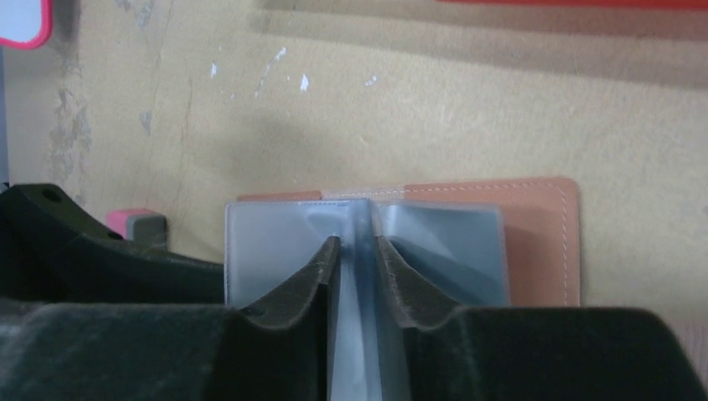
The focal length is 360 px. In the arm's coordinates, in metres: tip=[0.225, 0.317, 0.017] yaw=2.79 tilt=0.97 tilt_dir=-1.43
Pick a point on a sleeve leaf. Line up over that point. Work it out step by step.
Sleeve leaf: pixel (359, 213)
Going straight down, the gripper lands at: (360, 242)
Gap right in the image ≈ -0.002 m
Gap up in the image ≈ 0.012 m
Image right, in the arm's axes = (cos(yaw), sin(yaw)) = (cos(2.79), sin(2.79)) = (-0.939, 0.344)
Image up, in the arm's axes = (-sin(yaw), cos(yaw)) = (-0.344, -0.939)
Move = gap right × image right + gap up × image up = -0.002 × (-0.939, 0.344) + 0.012 × (-0.344, -0.939) = (-0.002, -0.012) m
New position = tip + move = (0.225, 0.317) + (-0.002, -0.012) = (0.223, 0.305) m
Distance to move = √((-0.002)² + (-0.012)²) = 0.012 m
Lined up to begin with (within 0.02 m)? 0.012 < 0.02, so yes
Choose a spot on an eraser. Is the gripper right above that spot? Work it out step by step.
Eraser: pixel (134, 224)
Going straight down, the gripper lands at: (360, 242)
Gap right in the image ≈ -0.175 m
Gap up in the image ≈ -0.004 m
Image right, in the arm's axes = (cos(yaw), sin(yaw)) = (cos(2.79), sin(2.79)) = (-0.939, 0.344)
Image up, in the arm's axes = (-sin(yaw), cos(yaw)) = (-0.344, -0.939)
Move = gap right × image right + gap up × image up = -0.175 × (-0.939, 0.344) + (-0.004) × (-0.344, -0.939) = (0.166, -0.056) m
New position = tip + move = (0.225, 0.317) + (0.166, -0.056) = (0.391, 0.261) m
Distance to move = √(0.166² + (-0.056)²) = 0.175 m
Lined up (within 0.02 m)? 0.175 ≥ 0.02, so no
